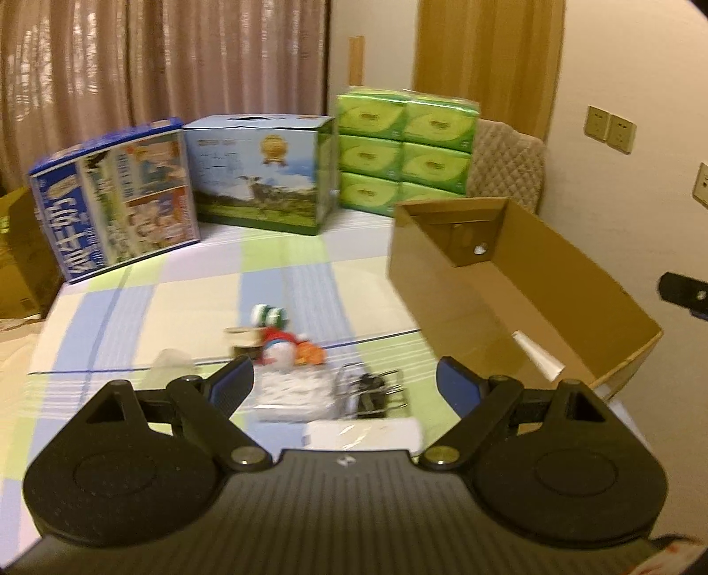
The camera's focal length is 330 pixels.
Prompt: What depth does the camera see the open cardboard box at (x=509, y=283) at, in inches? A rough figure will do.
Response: It's about 20 in away.

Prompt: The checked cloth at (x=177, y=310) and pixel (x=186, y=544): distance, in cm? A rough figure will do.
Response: Best guess: 46 cm.

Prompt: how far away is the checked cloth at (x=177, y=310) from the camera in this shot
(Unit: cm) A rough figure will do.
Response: It's 44 cm away.

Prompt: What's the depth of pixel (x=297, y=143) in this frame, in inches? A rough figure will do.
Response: Estimated at 20 in.

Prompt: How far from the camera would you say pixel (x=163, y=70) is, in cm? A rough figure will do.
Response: 104 cm.

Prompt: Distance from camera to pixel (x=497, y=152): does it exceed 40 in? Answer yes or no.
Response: no

